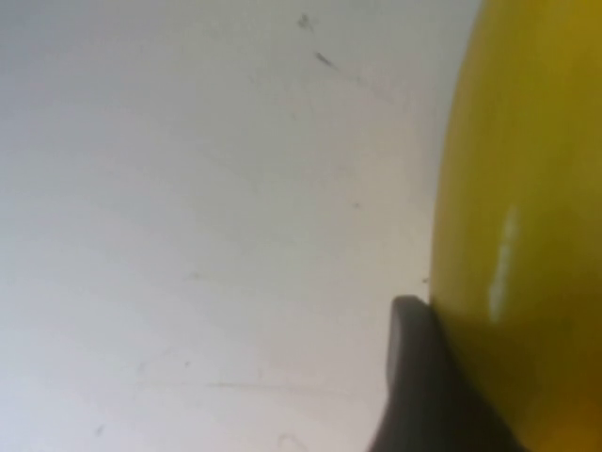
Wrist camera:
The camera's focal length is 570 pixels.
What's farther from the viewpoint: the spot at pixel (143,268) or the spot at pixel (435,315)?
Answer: spot at pixel (143,268)
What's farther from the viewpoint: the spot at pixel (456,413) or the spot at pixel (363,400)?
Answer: spot at pixel (363,400)
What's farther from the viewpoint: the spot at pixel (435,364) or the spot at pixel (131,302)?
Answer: spot at pixel (131,302)
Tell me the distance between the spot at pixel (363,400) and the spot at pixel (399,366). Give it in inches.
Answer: 3.9
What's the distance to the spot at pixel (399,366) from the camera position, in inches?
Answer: 3.5
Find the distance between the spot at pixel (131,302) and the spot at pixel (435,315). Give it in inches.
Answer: 4.5
